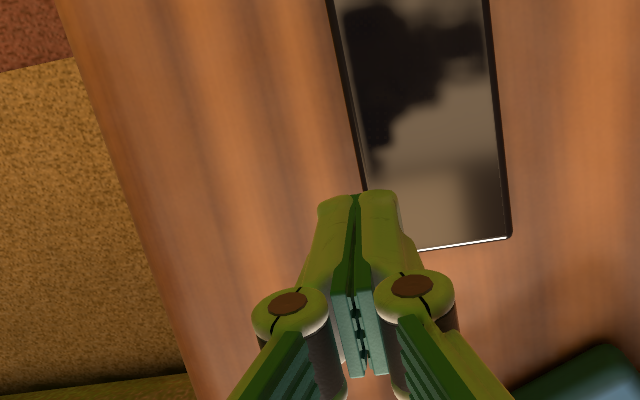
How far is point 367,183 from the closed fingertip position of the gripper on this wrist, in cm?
7.5

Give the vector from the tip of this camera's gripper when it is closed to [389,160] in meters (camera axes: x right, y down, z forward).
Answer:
(0.016, -0.031, 0.067)

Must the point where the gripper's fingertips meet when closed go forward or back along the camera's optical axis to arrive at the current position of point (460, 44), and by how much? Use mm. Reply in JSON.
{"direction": "forward", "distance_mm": 47}

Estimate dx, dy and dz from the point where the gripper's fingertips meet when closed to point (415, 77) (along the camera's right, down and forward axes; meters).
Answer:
(0.024, -0.062, 0.053)

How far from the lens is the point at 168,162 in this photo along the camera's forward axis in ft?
0.840

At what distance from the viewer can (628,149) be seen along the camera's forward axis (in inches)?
9.32

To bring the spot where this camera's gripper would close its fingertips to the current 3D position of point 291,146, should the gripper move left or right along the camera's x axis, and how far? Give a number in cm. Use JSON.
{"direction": "left", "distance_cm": 2.5}

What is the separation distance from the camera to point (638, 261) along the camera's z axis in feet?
0.837

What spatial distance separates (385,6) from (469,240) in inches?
4.05

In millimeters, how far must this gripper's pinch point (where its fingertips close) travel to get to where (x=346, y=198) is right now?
16

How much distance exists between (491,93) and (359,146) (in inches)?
2.17

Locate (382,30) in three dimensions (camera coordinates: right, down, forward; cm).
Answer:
(2.4, -6.4, 22.0)

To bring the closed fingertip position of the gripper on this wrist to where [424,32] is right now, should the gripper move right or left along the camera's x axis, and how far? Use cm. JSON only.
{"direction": "right", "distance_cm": 2.7}

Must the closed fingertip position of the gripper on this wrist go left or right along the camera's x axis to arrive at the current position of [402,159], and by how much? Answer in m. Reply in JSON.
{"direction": "right", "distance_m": 0.021}

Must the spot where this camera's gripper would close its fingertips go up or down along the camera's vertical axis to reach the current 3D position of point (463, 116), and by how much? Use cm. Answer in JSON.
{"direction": "up", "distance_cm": 4.7}

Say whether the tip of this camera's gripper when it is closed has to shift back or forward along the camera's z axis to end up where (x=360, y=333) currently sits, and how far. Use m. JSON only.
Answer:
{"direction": "back", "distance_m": 0.036}

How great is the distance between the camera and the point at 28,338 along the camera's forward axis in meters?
0.876

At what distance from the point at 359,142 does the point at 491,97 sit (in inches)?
2.13

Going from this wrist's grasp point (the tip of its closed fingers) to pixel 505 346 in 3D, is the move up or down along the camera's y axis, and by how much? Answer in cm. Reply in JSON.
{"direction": "down", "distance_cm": 5.5}

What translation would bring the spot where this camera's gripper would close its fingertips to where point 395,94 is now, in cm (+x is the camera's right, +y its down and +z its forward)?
(1.7, -5.6, 5.7)
